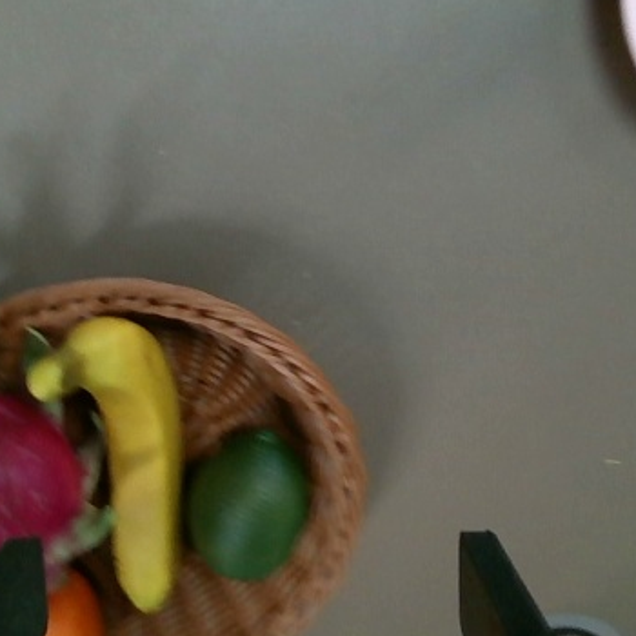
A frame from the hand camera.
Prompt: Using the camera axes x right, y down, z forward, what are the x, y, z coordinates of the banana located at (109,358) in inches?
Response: -3.3, 1.2, 12.3

